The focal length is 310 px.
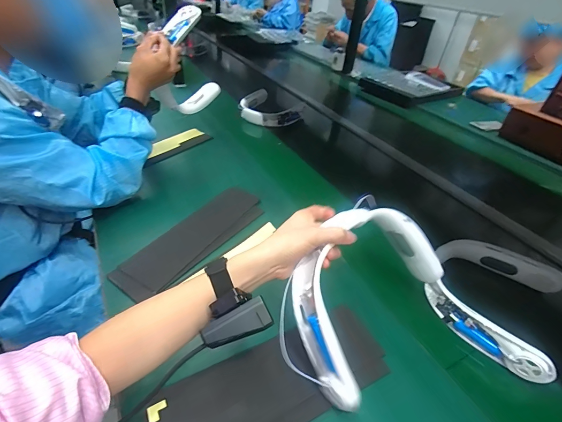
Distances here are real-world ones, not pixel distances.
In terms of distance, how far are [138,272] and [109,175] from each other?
0.648 ft

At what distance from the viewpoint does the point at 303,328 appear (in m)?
0.355

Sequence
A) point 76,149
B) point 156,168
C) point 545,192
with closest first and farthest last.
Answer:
point 76,149
point 156,168
point 545,192

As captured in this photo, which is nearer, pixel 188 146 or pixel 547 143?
pixel 188 146

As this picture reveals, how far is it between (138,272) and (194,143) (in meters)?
0.443

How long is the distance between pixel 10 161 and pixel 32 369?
1.259 feet

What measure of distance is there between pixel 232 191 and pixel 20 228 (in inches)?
15.43

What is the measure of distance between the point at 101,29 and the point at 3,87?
0.487 metres

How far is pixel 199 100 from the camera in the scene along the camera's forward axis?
2.646 feet

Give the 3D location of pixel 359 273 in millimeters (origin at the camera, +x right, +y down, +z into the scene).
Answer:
(119, 95, 464)

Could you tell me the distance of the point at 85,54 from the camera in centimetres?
89.0

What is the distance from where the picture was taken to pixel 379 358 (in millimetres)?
404

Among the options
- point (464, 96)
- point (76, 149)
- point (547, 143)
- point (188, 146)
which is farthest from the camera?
point (464, 96)

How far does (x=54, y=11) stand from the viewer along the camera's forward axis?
672 mm

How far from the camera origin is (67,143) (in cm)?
52.7

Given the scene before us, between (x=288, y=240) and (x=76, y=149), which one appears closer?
(x=288, y=240)

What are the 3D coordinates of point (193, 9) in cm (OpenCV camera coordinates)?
(-19.6, -45.0, 68.7)

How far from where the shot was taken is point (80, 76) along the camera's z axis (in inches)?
38.79

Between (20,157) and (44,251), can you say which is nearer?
(20,157)

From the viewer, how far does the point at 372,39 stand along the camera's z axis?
175.2cm

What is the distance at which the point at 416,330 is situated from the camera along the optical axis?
43.6 cm

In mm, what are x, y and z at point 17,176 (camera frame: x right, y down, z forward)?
(-411, -54, 480)

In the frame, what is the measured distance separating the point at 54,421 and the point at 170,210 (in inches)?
16.73
